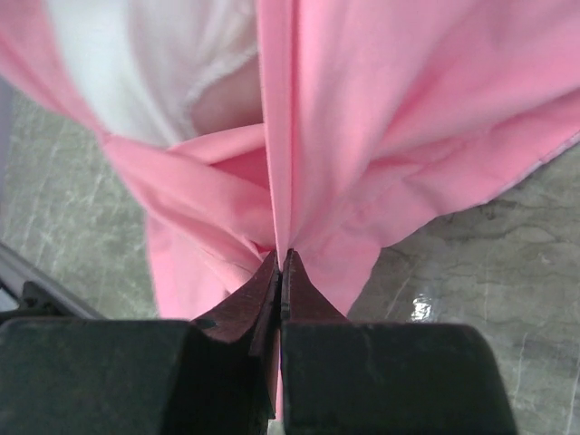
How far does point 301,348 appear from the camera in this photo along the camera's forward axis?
32 mm

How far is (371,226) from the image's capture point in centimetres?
19.2

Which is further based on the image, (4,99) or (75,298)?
(4,99)

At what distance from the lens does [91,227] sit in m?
0.432

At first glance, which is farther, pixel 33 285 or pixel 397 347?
pixel 33 285

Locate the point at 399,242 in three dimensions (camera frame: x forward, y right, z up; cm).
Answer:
(21.8, 6.2, -1.6)

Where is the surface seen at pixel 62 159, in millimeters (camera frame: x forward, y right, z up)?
(483, -321, 78)

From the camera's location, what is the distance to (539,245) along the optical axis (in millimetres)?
179

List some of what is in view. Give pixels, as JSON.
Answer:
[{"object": "pillowcase", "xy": [408, 118]}]

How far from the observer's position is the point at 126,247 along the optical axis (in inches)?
15.25

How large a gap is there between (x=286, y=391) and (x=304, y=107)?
9.2cm

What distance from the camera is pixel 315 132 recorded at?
11.3 cm

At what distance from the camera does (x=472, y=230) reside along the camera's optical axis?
0.643ft

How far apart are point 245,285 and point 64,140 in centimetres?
50.3

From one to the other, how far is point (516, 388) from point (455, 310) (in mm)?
46

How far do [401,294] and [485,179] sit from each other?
0.271ft

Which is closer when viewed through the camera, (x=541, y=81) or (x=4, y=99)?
(x=541, y=81)

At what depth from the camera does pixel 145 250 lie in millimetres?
368
